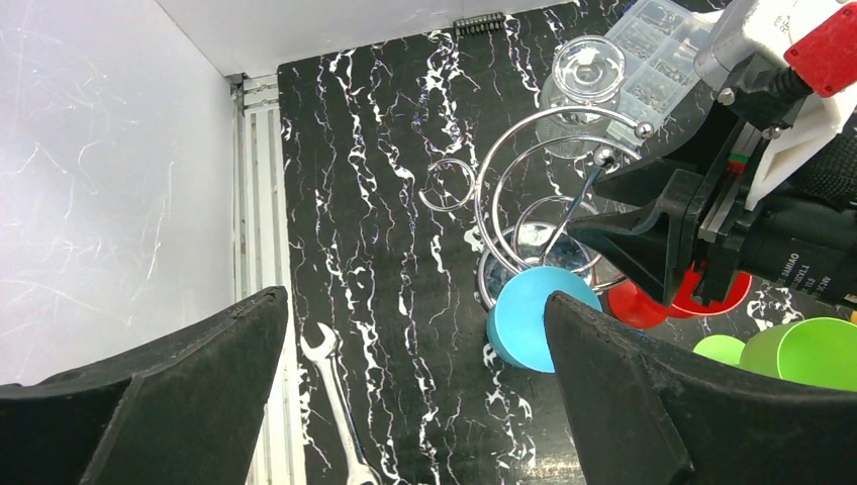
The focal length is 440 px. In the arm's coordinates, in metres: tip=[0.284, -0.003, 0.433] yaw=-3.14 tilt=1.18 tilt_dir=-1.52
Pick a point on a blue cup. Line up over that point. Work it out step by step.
Blue cup: at (515, 315)
Going straight down, the gripper lands at: (453, 358)
Error right in the picture ≈ 0.053 m
Error up in the picture ≈ 0.018 m
Picture right, in the arm's axes = (cos(yaw), sin(yaw)) = (cos(-3.14), sin(-3.14)) = (-1.000, -0.002)
Picture up, in the arm's axes = (-sin(yaw), cos(yaw)) = (0.002, -1.000)
Move = error right * picture right + error up * picture up = 0.053 * (-1.000, -0.002) + 0.018 * (0.002, -1.000) = (-0.053, -0.018) m
Goal = tip + move = (0.284, -0.003) + (-0.053, -0.018) = (0.231, -0.021) m
Distance to move = sqrt((-0.053)^2 + (-0.018)^2) = 0.056 m
Lined up before the move (within 0.02 m)? 0.056 >= 0.02, so no
